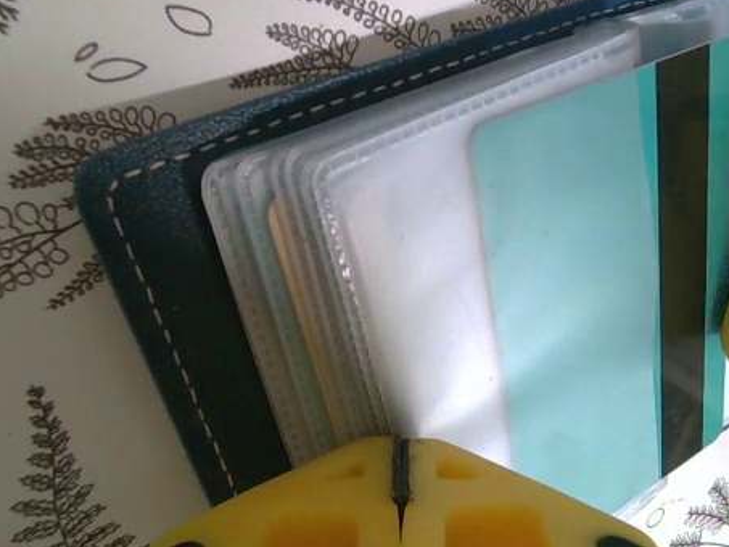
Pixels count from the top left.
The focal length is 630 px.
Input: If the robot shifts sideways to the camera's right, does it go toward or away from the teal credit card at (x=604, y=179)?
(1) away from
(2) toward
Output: 2
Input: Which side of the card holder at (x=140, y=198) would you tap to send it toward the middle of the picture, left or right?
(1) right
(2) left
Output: 2
